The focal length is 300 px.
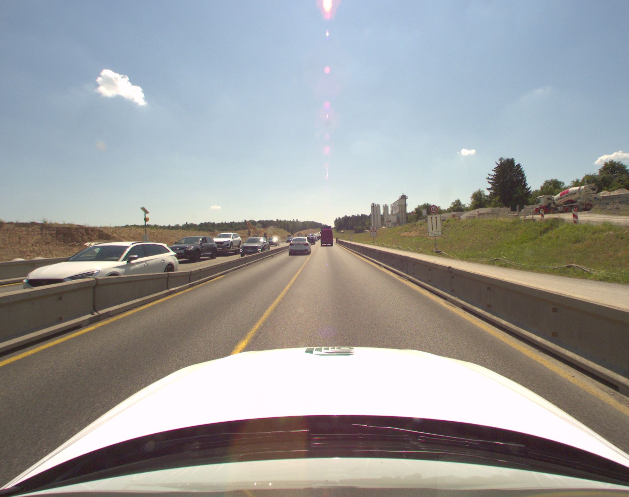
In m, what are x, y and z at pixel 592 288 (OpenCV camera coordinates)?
(7.72, 1.10, 8.05)

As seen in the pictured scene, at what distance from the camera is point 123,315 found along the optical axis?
621cm

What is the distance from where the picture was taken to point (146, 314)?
6.22m

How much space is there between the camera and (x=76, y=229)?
178 feet

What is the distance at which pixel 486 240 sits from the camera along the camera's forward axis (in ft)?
87.1

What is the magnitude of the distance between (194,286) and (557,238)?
22097 mm

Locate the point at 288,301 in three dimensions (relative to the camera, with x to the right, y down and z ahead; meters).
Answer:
(-0.59, 1.22, 7.11)

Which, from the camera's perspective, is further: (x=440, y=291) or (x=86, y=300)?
(x=440, y=291)

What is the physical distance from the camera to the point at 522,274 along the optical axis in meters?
11.2

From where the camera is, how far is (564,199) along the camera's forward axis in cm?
4389

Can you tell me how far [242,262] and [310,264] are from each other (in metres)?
3.67

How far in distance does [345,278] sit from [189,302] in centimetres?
535

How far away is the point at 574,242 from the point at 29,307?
23.9m

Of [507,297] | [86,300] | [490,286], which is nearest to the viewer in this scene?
[507,297]

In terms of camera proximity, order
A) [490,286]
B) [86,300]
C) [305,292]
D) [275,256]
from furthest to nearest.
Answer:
[275,256], [305,292], [86,300], [490,286]

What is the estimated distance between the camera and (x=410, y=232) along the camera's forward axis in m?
51.3

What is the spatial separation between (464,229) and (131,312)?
34965 mm

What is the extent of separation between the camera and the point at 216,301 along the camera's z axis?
735cm

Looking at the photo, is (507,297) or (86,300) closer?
(507,297)

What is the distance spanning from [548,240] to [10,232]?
228 feet

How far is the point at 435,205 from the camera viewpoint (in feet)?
88.8

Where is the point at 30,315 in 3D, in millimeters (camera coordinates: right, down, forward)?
(-4207, 968, 4658)
